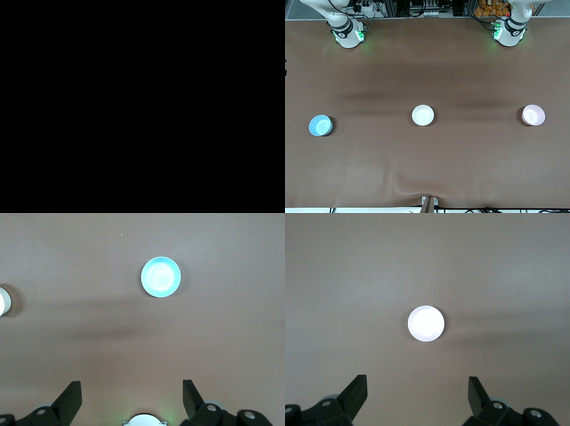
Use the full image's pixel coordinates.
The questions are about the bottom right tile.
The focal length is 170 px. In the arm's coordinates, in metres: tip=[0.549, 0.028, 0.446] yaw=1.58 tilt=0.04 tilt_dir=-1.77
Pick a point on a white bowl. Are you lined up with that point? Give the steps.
White bowl: pixel (426, 323)
Spot straight below the gripper: (431, 329)
Gap right in the image: about -0.017 m
Gap up in the image: about 0.019 m
Image right, in the arm's axes = (cos(yaw), sin(yaw)) = (cos(1.58), sin(1.58)) = (-0.009, 1.000)
Image up, in the arm's axes = (-sin(yaw), cos(yaw)) = (-1.000, -0.009)
Move = gap right * image right + gap up * image up = -0.017 * (-0.009, 1.000) + 0.019 * (-1.000, -0.009) = (-0.019, -0.017) m
Target = tip + move = (0.549, 0.028) + (-0.019, -0.017) = (0.530, 0.011) m
Distance to move = sqrt((-0.019)^2 + (-0.017)^2) = 0.025 m
Lined up (within 0.02 m)? 0.025 >= 0.02, so no
